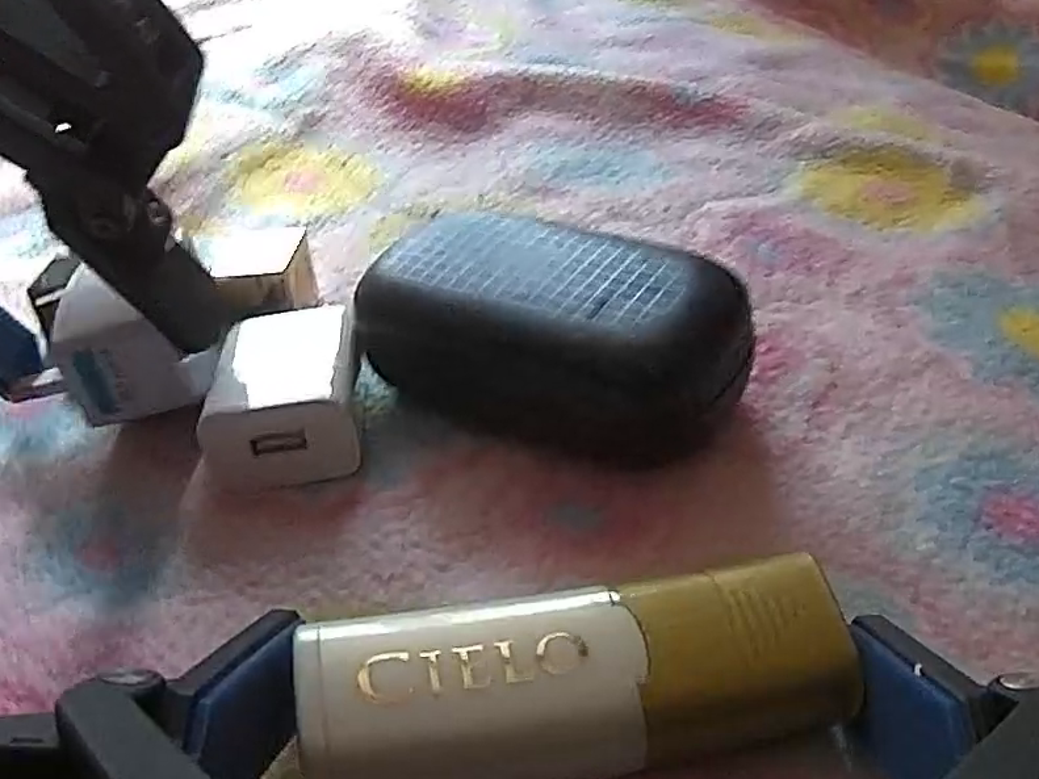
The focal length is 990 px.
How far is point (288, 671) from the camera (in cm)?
11.9
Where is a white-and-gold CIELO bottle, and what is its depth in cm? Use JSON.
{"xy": [480, 706], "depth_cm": 11.2}
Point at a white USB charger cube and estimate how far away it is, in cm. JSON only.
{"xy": [283, 417], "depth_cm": 18.2}
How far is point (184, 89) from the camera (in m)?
0.137
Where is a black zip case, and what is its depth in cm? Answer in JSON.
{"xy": [558, 351], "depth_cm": 17.9}
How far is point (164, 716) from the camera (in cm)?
9.3
